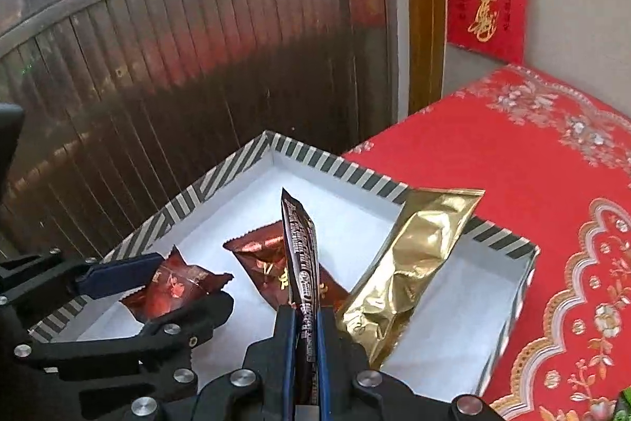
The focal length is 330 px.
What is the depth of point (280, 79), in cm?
45.1
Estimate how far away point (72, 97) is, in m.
0.274
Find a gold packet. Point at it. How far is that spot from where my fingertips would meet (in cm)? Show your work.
Where the fingertips would meet: at (307, 319), depth ≈ 12.9 cm
Gold packet: at (377, 310), depth ≈ 14.3 cm
Forward = object depth − fingertip depth = 14.3 − 12.9 = 1.4 cm
Right of the fingertips ≈ 3.2 cm
Down from the fingertips ≈ 0.0 cm
Total distance = √(forward² + right² + down²) = √(1.4² + 3.2² + 0.0²) = 3.5 cm
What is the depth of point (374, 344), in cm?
13.6
